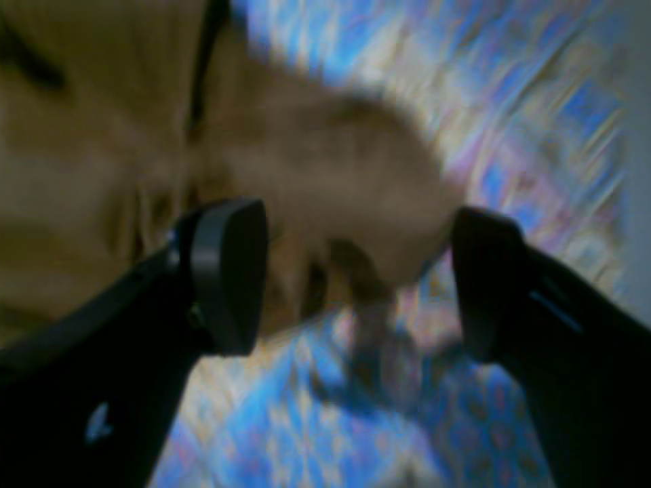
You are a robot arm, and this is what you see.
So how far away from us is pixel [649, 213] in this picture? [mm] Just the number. 228
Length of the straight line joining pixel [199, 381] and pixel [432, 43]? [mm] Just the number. 256
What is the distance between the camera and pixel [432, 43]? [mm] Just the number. 233
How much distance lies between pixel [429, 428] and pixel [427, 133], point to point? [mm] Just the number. 184
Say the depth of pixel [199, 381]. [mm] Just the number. 232
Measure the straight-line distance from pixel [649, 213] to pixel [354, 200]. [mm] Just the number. 194
